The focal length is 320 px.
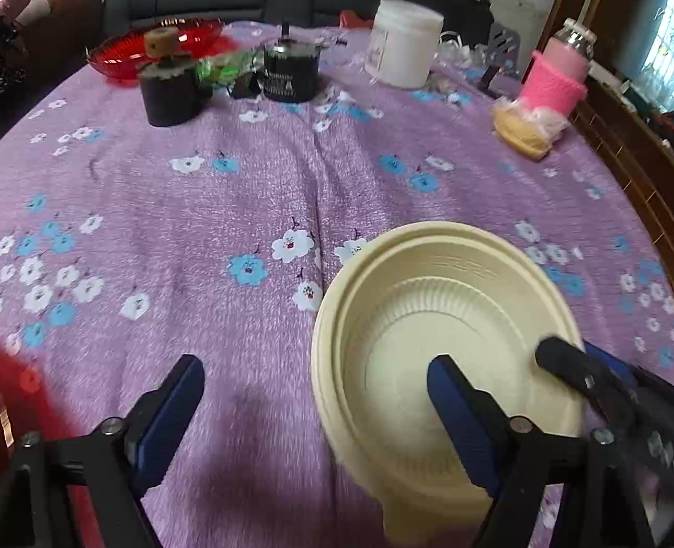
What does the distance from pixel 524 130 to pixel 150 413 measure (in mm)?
422

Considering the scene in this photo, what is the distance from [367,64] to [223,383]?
39.9 centimetres

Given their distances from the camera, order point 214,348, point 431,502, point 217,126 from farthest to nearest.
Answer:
point 217,126, point 214,348, point 431,502

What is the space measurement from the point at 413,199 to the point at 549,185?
7.87 inches

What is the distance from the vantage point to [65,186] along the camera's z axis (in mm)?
192

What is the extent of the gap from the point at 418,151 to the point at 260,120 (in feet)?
0.48

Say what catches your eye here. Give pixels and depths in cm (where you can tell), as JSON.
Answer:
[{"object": "red glass dish", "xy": [200, 38]}, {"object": "white tub", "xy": [401, 49], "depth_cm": 30.6}, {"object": "pink-sleeved bottle", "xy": [558, 75], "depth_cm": 27.7}, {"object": "cream plastic bowl", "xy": [443, 332], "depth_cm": 17.7}, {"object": "purple flowered tablecloth", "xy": [213, 211], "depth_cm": 20.1}]

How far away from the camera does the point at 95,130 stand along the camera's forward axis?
0.24 m

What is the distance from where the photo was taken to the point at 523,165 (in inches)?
12.10

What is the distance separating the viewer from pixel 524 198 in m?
0.27

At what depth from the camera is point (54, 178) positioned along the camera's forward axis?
0.639 feet

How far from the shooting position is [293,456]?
132mm

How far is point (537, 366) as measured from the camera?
153 mm

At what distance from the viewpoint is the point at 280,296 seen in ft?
0.57

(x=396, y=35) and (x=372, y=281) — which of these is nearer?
(x=372, y=281)

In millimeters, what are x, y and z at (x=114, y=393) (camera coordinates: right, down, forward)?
(-114, 63, 129)

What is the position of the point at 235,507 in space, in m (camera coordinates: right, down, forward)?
(-0.044, 0.107, 0.114)

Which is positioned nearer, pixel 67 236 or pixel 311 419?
pixel 311 419
